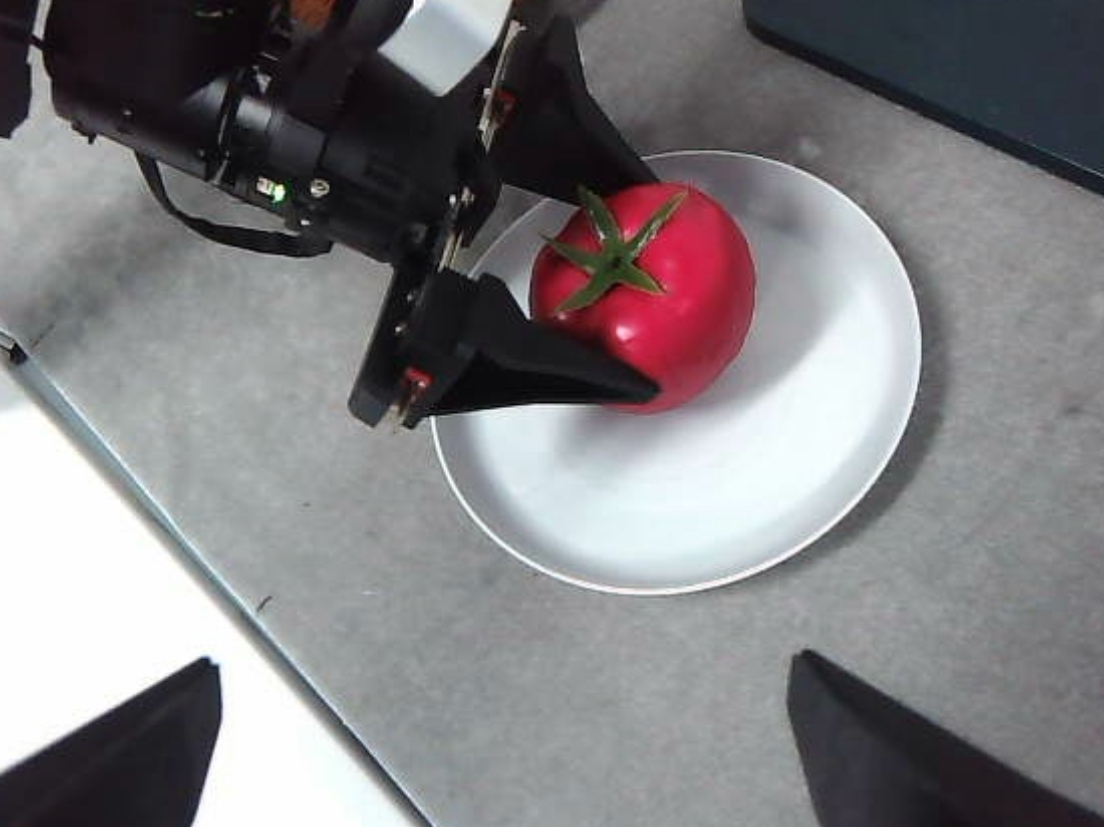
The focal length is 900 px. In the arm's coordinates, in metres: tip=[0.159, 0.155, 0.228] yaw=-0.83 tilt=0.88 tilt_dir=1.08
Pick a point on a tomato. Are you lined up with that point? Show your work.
Tomato: at (647, 286)
Going straight down, the gripper lands at: (735, 811)
Offset right in the image ≈ -0.001 m
Offset up in the image ≈ 0.154 m
Image right, in the arm's axes = (cos(yaw), sin(yaw)) = (cos(-0.83), sin(-0.83)) = (0.675, -0.738)
Image up, in the arm's axes = (-sin(yaw), cos(yaw)) = (0.738, 0.675)
Move = offset right × image right + offset up × image up = -0.001 × (0.675, -0.738) + 0.154 × (0.738, 0.675) = (0.113, 0.105) m
Target = tip + move = (0.159, 0.155) + (0.113, 0.105) = (0.272, 0.260) m
Length of the move = √(0.113² + 0.105²) = 0.154 m
Lined up (within 0.02 m)? 0.154 ≥ 0.02, so no
